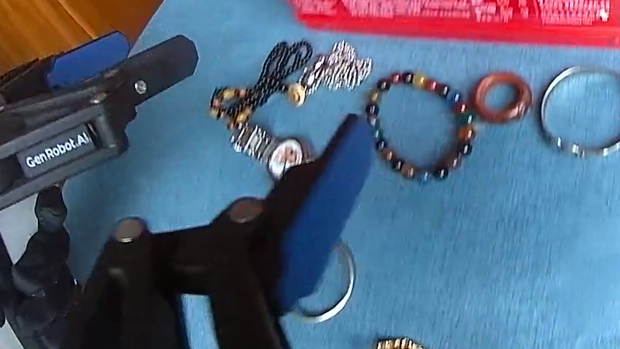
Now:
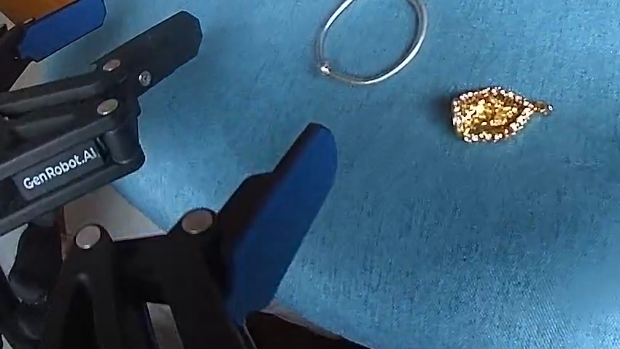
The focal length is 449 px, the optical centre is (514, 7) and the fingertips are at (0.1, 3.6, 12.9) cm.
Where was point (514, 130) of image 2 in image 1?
out of view
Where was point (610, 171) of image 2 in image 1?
out of view
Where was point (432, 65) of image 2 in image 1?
[359, 311]
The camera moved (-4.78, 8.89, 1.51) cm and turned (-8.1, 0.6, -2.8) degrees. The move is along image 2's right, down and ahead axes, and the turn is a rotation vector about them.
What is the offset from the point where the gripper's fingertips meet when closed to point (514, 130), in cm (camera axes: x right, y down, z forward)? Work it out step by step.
Same point in image 1: out of view, so can't triangulate
Estimated depth ≈ 14.0 cm
Right of the camera = (x - centre x) * depth / focal length = (514 - 514) * 14.0 / 449 = 0.0 cm
Down from the camera = (y - centre y) * depth / focal length = (130 - 7) * 14.0 / 449 = 3.8 cm
Offset = (right, down, depth) - fingertips = (0.0, 3.8, 14.0) - (0.1, 3.6, 12.9) = (-0.1, 0.2, 1.1) cm
Between the fingers? maybe
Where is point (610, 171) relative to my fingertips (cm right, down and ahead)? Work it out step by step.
Same point in image 1: out of view, so can't triangulate
Estimated depth ≈ 12.8 cm
Right of the camera ≈ 2.9 cm
Down from the camera ≈ 5.0 cm
Offset = (right, down, depth) - fingertips = (2.9, 5.0, 12.8) - (0.1, 3.6, 12.9) = (2.8, 1.4, -0.1) cm
Between the fingers? maybe
